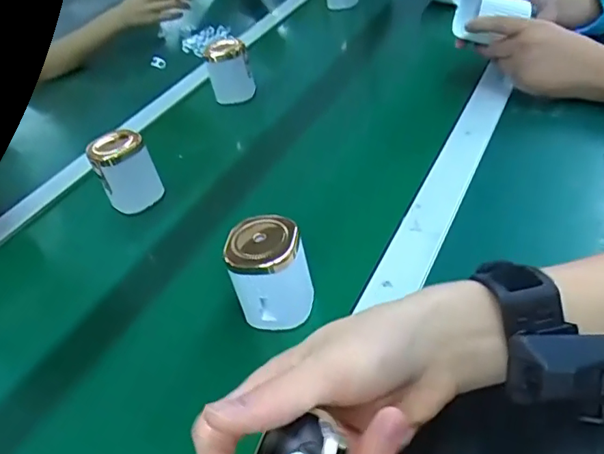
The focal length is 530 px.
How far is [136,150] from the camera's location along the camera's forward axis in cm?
55.7

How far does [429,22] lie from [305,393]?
0.814 metres

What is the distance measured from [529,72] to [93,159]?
1.501ft

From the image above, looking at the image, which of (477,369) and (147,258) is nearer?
(477,369)

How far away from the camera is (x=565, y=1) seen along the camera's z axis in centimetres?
66.0

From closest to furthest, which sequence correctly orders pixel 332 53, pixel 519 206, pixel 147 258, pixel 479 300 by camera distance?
1. pixel 479 300
2. pixel 519 206
3. pixel 147 258
4. pixel 332 53

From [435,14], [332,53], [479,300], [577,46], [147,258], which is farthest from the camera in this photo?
[332,53]

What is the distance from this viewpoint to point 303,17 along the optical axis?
40.21 inches

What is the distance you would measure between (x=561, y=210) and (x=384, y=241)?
12.82 inches

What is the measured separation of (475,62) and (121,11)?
63.2 centimetres

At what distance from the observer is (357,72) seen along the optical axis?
1074mm

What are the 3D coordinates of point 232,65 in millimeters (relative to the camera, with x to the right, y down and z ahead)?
(-94, -220, 719)

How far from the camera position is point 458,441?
306 millimetres

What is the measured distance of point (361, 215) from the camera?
0.754 metres

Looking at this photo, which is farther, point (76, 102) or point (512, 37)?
point (76, 102)

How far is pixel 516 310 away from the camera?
0.894 feet

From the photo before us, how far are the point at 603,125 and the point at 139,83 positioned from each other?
29.23 inches

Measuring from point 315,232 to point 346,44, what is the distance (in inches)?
17.05

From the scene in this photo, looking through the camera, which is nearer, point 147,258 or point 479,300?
point 479,300

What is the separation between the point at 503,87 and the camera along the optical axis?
1.992 ft

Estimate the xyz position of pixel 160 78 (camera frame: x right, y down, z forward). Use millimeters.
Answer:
(-251, -263, 939)

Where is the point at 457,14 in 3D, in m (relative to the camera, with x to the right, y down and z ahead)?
(0.179, -0.244, 0.609)

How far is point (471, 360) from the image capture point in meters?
0.271
